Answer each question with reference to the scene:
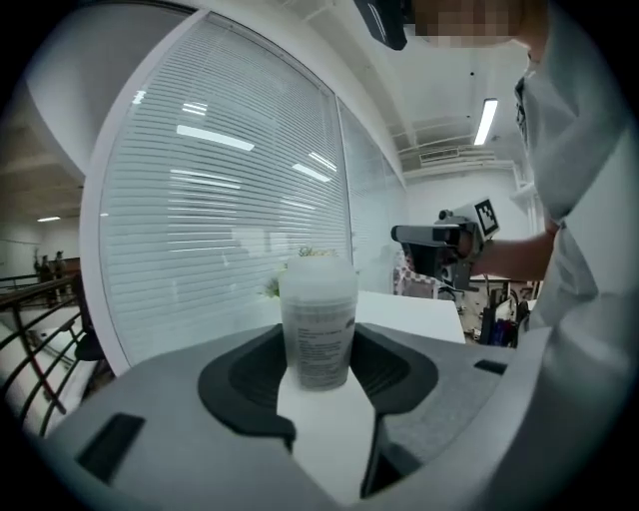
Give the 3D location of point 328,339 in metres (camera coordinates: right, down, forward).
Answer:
(0.006, 0.044, 0.070)

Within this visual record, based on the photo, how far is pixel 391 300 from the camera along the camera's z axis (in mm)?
868

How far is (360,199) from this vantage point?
111.1cm

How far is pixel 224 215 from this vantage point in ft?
1.332

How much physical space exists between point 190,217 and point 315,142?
2.419ft

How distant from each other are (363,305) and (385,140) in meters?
2.683

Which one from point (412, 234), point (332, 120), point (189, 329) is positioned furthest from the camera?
point (332, 120)

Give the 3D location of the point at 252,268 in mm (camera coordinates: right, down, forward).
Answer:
(-218, 51, 478)

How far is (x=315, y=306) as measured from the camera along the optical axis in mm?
69

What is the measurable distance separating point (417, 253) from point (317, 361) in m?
0.250

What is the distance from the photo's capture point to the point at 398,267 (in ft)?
6.613

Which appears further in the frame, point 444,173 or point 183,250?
point 444,173

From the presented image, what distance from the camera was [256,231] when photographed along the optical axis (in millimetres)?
492

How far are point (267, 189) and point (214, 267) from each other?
1.090ft

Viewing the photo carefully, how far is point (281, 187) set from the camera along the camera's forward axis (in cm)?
57.0

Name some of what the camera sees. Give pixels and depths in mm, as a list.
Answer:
- upright swab container [317,314]: 69 mm

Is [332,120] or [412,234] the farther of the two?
[332,120]

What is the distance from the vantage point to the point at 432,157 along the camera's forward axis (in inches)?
102.87
